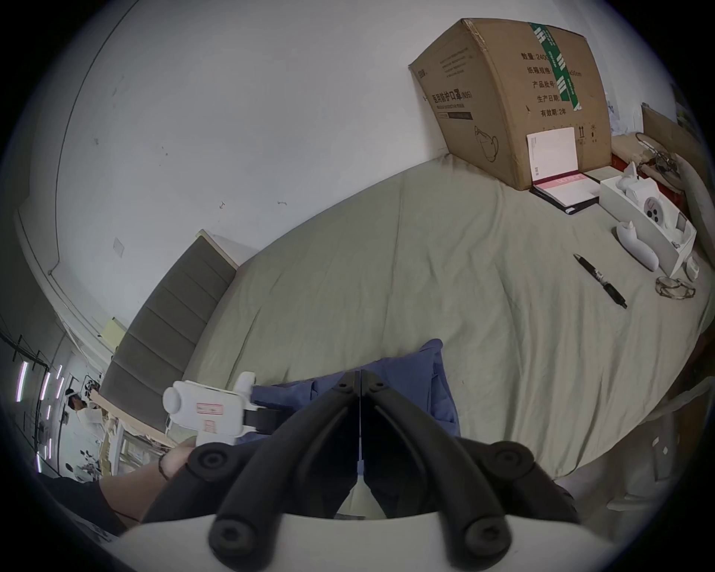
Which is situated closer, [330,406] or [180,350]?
[330,406]

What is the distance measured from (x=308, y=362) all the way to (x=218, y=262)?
117.2 cm

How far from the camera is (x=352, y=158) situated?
0.934 metres

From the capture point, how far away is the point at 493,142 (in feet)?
1.476

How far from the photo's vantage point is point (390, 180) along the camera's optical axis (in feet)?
3.060

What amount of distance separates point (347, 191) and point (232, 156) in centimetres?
67.8

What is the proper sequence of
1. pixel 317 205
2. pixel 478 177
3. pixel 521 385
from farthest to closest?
pixel 317 205, pixel 478 177, pixel 521 385

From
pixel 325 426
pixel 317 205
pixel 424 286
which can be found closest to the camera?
pixel 325 426

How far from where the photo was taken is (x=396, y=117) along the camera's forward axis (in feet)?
2.588

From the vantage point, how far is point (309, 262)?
0.741 metres

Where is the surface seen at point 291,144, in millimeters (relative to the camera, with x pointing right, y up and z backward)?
(-330, 709, -873)

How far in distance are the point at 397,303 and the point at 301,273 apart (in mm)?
413

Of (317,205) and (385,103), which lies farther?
(317,205)

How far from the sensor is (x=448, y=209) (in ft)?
1.768

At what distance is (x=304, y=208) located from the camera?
1.116 m

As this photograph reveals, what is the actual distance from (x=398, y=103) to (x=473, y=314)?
3.285 feet

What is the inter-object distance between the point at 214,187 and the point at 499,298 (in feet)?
4.630

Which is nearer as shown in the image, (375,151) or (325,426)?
(325,426)

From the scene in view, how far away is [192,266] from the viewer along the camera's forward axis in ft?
3.266

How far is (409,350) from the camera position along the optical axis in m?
0.329

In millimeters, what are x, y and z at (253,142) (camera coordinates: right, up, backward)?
(-538, 740, -841)

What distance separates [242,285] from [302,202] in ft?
1.826

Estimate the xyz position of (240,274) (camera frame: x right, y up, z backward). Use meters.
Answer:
(-0.725, 0.075, -1.178)
